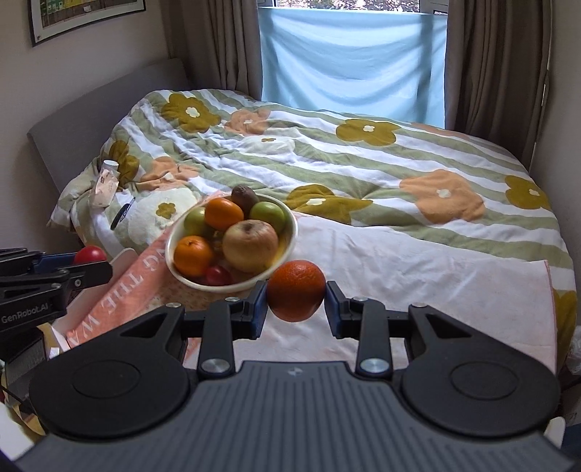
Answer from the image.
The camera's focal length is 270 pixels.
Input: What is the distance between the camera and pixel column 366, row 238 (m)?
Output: Close to 0.416 m.
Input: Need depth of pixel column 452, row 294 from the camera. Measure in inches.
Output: Roughly 12.5 in.
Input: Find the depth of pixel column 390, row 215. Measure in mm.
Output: It's roughly 711 mm from the lens.
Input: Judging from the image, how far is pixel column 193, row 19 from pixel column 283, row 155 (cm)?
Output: It's about 120.5 cm.
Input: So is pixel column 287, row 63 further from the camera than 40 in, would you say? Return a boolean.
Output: true
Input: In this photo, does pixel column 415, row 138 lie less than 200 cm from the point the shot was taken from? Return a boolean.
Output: true
